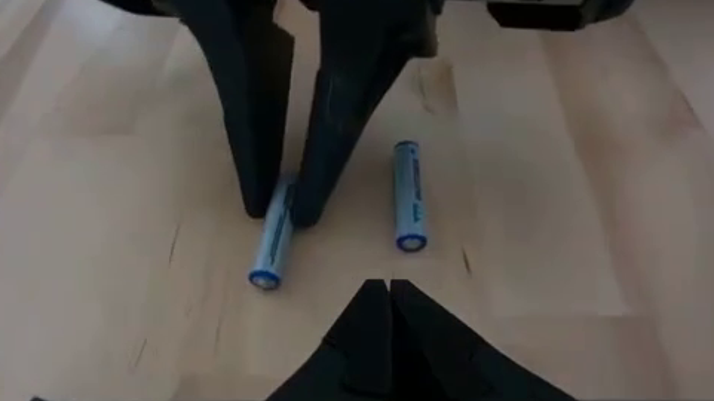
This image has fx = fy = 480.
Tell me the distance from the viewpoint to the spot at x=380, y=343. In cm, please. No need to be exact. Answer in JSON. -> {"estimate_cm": 7}
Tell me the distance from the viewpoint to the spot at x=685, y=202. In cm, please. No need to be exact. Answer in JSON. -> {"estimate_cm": 17}
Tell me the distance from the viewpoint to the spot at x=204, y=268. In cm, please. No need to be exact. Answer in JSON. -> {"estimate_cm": 16}
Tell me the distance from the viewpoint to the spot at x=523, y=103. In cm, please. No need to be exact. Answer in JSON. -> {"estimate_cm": 20}
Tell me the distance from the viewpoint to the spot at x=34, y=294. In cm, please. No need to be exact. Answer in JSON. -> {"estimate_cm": 16}
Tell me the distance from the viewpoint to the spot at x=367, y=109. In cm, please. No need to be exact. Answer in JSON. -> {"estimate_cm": 16}
